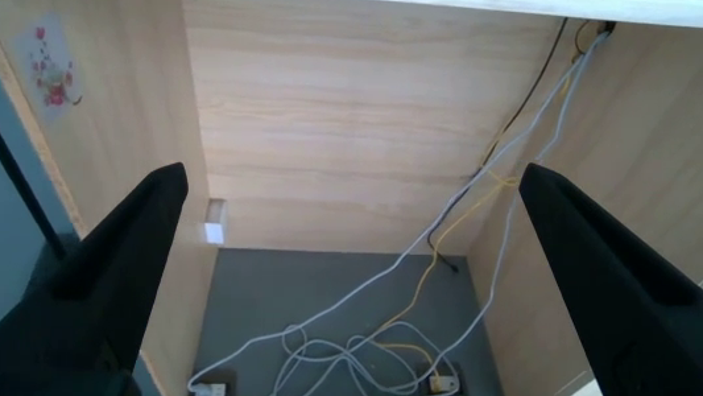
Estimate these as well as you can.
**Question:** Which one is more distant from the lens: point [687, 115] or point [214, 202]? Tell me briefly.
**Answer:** Looks like point [214, 202].

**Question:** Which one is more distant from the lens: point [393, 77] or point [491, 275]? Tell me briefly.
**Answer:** Looks like point [491, 275].

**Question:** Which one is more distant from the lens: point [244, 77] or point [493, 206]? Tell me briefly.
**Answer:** Looks like point [493, 206].

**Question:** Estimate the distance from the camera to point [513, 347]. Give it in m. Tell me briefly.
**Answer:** 1.014 metres or so.

